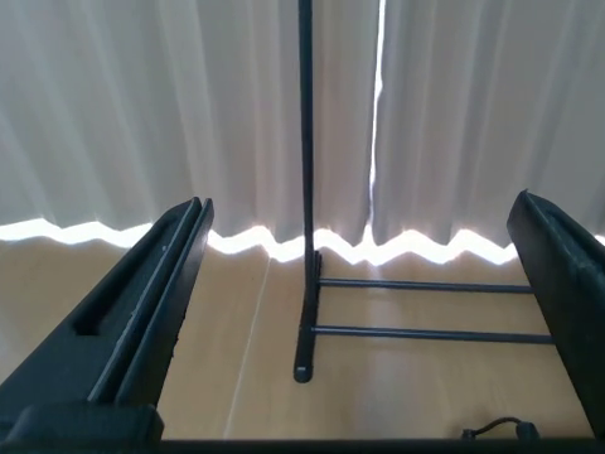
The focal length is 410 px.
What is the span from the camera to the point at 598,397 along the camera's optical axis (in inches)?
5.08

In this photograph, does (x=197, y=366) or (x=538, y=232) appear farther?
(x=197, y=366)

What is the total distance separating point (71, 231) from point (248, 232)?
1.776 feet

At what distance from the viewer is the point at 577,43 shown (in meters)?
0.824

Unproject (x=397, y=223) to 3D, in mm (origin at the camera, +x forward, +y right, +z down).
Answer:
(1142, 266, -10)

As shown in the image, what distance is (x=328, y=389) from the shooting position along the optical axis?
0.831 metres

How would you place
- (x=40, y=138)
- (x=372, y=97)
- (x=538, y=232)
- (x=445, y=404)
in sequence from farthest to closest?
(x=40, y=138) > (x=372, y=97) > (x=445, y=404) > (x=538, y=232)

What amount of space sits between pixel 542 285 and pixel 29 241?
1413 mm

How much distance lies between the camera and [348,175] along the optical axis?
106.9 cm

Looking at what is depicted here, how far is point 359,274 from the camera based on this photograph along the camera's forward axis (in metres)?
1.105

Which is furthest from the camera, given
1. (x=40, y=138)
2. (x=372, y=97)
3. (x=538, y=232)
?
(x=40, y=138)

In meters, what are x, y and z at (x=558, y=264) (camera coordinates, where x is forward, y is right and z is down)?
(0.156, 0.102, 0.015)

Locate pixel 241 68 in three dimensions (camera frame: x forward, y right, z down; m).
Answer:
(0.950, -0.142, -0.366)

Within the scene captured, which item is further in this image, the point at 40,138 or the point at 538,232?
the point at 40,138

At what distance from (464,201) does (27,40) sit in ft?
3.706

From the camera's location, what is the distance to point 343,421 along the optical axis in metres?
0.776

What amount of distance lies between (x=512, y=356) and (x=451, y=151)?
0.496 meters

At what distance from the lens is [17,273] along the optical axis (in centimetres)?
114.3

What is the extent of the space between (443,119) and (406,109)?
0.091 meters

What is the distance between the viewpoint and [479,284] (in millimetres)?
1028

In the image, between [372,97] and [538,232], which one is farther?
[372,97]

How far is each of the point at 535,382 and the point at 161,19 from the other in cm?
112.0

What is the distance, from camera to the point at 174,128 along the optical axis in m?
1.062
